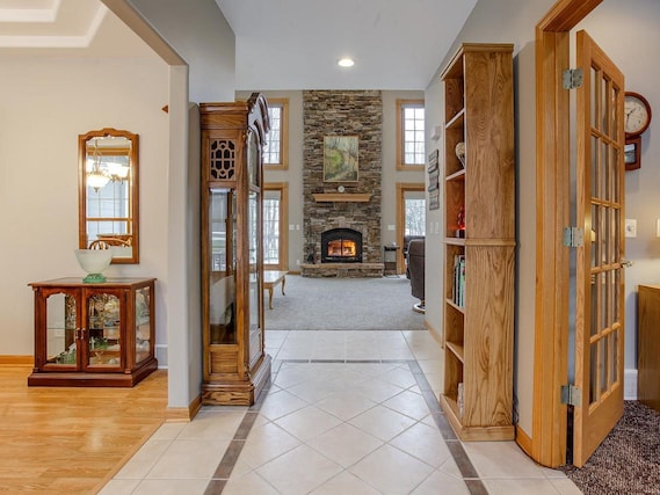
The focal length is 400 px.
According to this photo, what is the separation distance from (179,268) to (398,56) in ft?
9.02

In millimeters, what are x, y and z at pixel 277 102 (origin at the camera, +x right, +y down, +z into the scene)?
(-1216, -3398, 9495)

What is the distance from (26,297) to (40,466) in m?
1.95

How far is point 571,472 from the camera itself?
1783 millimetres

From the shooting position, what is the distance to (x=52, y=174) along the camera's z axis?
3.37 meters

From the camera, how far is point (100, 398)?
2.78 metres

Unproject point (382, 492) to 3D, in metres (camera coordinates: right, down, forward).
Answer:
(0.22, 1.03, 1.69)

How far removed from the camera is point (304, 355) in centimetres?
360

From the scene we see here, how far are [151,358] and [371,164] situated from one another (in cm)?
710

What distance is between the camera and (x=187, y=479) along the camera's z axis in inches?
71.2

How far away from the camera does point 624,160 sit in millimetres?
2258

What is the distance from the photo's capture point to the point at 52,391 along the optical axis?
114 inches

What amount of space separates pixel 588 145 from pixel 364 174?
25.1ft

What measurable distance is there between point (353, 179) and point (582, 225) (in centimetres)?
771

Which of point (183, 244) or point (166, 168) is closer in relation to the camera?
point (183, 244)

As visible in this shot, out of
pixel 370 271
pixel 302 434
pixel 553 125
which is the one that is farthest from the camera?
pixel 370 271

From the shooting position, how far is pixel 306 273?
9205mm

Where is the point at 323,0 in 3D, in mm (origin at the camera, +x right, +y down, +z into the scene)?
(-46, -1700, 2777)

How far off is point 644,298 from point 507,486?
157 cm

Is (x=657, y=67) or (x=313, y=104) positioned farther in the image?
(x=313, y=104)

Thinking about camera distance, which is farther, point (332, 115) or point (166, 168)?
point (332, 115)

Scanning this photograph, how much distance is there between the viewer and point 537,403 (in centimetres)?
186

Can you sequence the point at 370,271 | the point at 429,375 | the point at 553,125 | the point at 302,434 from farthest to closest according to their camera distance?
the point at 370,271
the point at 429,375
the point at 302,434
the point at 553,125
